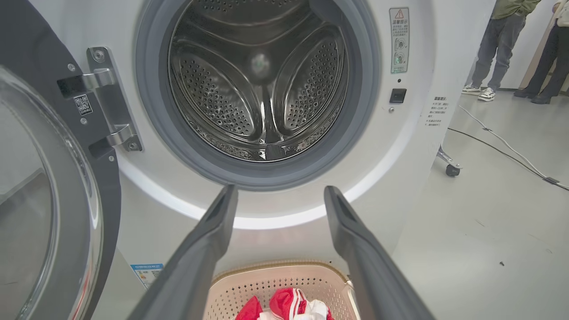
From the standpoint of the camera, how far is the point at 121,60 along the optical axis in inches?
10.25

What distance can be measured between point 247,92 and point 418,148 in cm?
48.1

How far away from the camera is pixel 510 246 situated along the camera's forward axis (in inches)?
25.46

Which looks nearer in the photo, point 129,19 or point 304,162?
point 129,19

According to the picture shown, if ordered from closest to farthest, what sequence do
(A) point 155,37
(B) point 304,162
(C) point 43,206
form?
(C) point 43,206
(A) point 155,37
(B) point 304,162

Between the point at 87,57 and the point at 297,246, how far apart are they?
441 millimetres

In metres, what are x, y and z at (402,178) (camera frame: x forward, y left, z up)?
(0.380, -0.206, -0.036)

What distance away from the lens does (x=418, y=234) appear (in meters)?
0.688

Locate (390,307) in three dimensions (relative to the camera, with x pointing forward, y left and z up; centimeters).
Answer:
(5.4, -2.6, -3.7)

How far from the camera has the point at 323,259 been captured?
477 millimetres

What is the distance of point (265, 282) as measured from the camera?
1.441 feet

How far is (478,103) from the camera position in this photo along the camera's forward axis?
2.073 metres

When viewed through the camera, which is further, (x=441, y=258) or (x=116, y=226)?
(x=441, y=258)

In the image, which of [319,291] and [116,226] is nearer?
[116,226]

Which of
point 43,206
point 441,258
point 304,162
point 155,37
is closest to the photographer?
point 43,206

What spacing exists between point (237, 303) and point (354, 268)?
460mm

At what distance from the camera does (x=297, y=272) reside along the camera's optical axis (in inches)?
17.23

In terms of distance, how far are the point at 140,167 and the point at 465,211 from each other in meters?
1.005

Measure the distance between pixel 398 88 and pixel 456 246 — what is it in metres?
0.610

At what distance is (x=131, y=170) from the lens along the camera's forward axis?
32.9 cm

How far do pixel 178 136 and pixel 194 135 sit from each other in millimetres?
36

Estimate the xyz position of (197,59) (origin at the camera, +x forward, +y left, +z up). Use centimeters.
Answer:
(59.4, 24.0, 27.1)

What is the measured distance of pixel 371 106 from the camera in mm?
323
